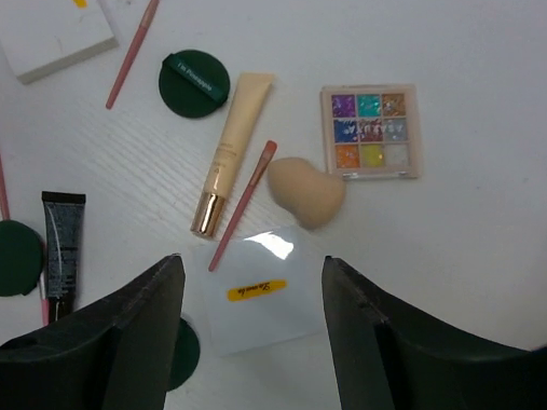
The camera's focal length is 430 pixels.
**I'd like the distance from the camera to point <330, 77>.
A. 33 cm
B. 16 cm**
A. 33 cm

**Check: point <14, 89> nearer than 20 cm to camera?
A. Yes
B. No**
B. No

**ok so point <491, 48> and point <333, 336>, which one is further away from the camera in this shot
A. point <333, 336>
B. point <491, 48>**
B. point <491, 48>

